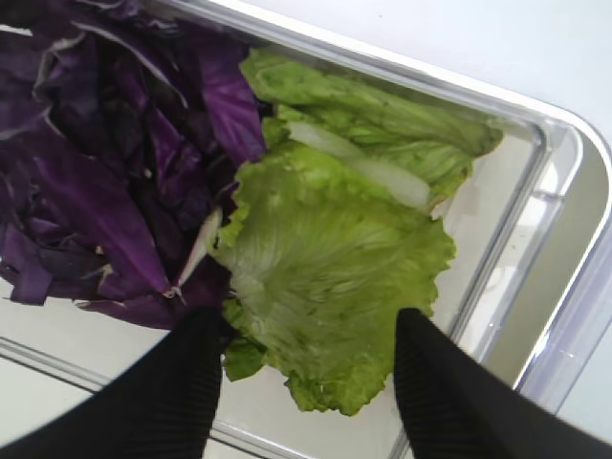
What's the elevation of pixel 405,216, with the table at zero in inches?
about 1.7 inches

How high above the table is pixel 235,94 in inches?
about 0.9 inches

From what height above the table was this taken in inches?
about 7.2 inches

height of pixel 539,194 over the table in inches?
about 0.0 inches

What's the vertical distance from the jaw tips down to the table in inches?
about 3.1 inches

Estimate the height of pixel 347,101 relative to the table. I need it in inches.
about 1.1 inches

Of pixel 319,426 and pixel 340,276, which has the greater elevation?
pixel 340,276

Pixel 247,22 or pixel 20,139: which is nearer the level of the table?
pixel 247,22

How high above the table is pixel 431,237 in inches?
about 1.4 inches

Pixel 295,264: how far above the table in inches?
about 1.3 inches

